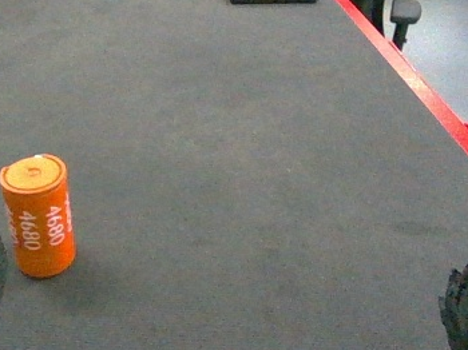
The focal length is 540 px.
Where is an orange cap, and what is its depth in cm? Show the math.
Pixel: (39, 215)
Edge pixels: (29, 156), (54, 275)
Size in the image = √((54 - 29)² + (275 - 156)²) = 122 px
Real size ≈ 8.9 cm
Distance = focal length · real size / size in the image = 540 · 8.9 / 122 = 39.4 cm
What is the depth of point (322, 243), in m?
0.43
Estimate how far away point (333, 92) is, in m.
0.69
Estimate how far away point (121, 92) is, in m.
0.67
